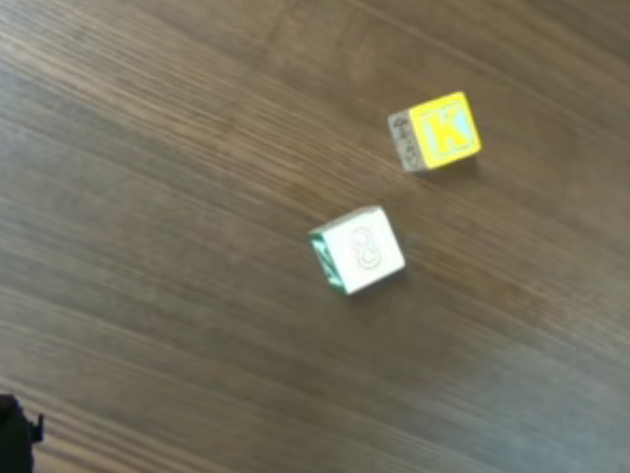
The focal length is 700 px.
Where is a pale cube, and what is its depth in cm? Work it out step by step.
Position in the image: (358, 253)
Edges: (322, 267), (392, 235)
Apparent size = sqrt((392 - 322)^2 + (267 - 235)^2) = 77 px
Actual size: about 3.4 cm
Distance from the camera = focal length * actual size / apparent size = 700 * 3.4 / 77 = 30.9 cm
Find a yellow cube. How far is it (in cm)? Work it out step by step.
Position in the image: (436, 133)
Edges: (396, 146), (472, 121)
Apparent size = sqrt((472 - 396)^2 + (146 - 121)^2) = 80 px
Actual size: about 3.8 cm
Distance from the camera = focal length * actual size / apparent size = 700 * 3.8 / 80 = 33.2 cm
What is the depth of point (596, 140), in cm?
38.2
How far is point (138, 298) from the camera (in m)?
0.31
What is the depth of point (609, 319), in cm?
38.1
